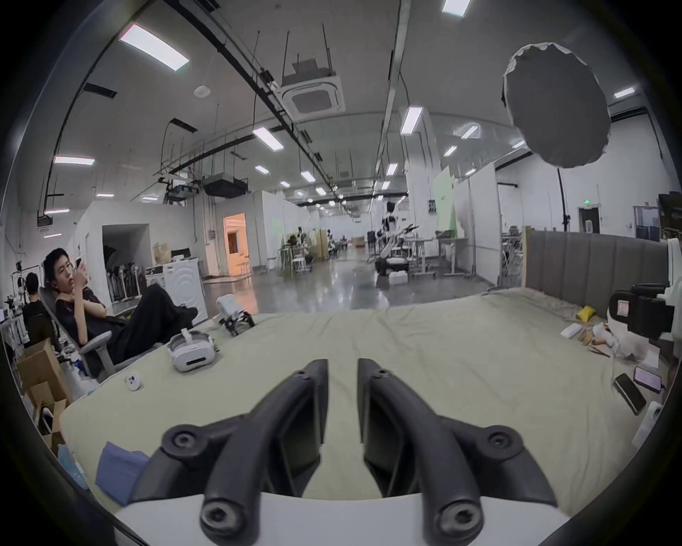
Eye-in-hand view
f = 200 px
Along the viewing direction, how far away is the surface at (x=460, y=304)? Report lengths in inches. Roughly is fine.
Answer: approximately 36 inches
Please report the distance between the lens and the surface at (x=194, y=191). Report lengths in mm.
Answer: approximately 5618 millimetres
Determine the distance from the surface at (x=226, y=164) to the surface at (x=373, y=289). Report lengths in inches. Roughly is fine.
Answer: approximately 263 inches
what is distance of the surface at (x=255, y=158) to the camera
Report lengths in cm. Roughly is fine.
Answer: approximately 613 centimetres
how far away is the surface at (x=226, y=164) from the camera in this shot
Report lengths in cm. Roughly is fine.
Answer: approximately 573 centimetres
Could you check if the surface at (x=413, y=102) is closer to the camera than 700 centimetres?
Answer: yes
